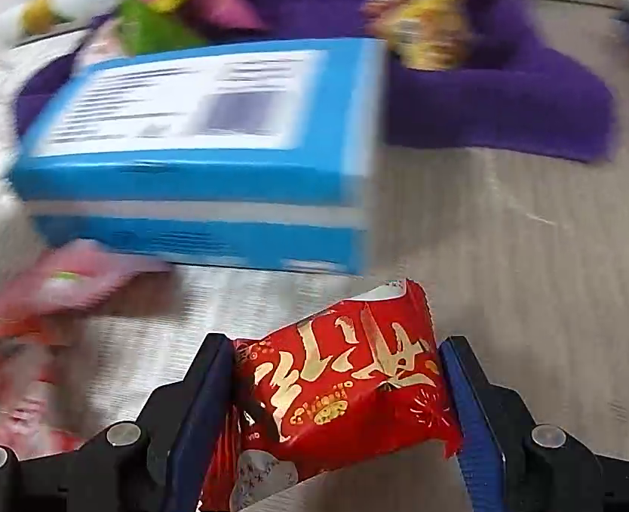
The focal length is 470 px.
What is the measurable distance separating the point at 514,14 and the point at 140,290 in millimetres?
275

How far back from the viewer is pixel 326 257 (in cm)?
17.9

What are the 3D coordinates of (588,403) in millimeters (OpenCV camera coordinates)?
(95, 54, 137)

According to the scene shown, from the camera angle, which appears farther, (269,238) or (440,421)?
(269,238)

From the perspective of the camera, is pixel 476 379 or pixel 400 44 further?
pixel 400 44

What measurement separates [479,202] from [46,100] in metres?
0.26

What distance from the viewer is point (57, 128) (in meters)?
0.18

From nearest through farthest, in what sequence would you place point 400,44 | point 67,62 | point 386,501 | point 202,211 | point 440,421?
point 440,421, point 386,501, point 202,211, point 400,44, point 67,62

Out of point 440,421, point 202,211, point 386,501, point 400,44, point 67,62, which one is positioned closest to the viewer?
point 440,421

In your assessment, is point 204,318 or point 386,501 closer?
point 386,501

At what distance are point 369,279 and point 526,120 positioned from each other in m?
0.12

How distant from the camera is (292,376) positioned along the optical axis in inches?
3.94

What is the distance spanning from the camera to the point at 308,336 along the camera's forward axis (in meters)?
0.10

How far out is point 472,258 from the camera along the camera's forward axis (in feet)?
0.60

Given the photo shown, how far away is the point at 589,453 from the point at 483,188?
0.16m

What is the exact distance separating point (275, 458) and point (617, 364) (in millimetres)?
130

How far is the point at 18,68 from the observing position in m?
0.40

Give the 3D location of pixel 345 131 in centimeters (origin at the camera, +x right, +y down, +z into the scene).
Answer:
(1.0, -4.1, 15.0)

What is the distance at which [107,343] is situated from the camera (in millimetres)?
179

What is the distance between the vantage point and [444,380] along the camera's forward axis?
0.10 m

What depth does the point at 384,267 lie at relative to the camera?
0.19 meters

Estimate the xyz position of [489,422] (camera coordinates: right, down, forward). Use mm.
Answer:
(33, 32, 80)

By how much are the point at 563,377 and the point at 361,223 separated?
0.303 ft
